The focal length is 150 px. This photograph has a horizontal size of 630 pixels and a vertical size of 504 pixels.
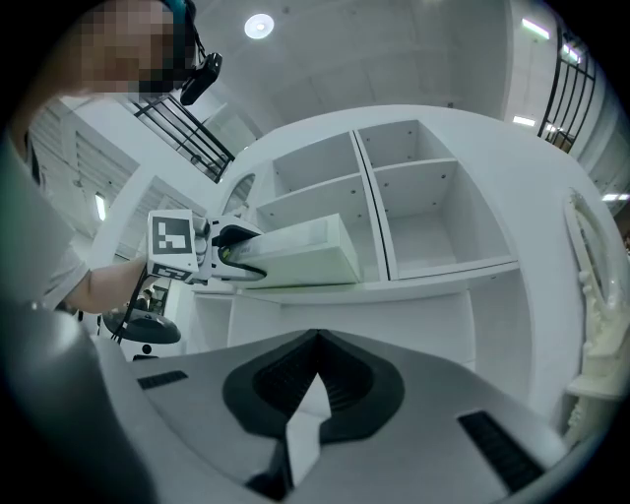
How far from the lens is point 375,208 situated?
0.331 metres

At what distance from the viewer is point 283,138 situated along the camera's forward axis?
1462 mm

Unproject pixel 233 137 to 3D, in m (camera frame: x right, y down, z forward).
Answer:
(-2.201, -3.035, 3.007)

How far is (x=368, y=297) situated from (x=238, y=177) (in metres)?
0.846

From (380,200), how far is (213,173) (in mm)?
2585

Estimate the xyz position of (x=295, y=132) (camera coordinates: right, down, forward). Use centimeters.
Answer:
(-24.5, -135.4, 139.2)

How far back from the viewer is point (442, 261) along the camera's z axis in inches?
16.44

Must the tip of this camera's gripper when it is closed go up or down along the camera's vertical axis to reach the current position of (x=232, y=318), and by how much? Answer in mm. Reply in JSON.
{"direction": "down", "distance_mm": 134}

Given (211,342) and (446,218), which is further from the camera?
(211,342)

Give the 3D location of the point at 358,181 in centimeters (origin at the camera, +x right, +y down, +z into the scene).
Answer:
(12.2, -21.1, 40.7)

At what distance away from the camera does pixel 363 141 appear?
1.742 ft

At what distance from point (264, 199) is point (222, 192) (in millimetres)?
1359

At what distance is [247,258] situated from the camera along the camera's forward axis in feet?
0.790

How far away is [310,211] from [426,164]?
40.2cm

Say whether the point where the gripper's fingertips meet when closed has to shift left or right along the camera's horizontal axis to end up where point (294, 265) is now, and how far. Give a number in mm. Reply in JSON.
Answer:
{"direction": "left", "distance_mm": 30}

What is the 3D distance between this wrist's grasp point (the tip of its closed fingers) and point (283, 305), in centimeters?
52.0

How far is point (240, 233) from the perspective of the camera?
0.260 meters

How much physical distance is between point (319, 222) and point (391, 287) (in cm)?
17.3

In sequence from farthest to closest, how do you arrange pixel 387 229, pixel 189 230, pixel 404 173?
pixel 404 173 > pixel 387 229 > pixel 189 230

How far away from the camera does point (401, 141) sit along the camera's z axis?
0.503 metres

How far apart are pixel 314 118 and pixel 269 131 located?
96.29 inches

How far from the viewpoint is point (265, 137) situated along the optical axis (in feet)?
6.084

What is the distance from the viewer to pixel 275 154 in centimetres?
129.0

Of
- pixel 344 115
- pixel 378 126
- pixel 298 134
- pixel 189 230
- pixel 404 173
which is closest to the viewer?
pixel 189 230

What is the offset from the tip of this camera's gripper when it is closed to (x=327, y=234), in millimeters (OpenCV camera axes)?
(20, -78, 97)

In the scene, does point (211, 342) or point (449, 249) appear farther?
point (211, 342)
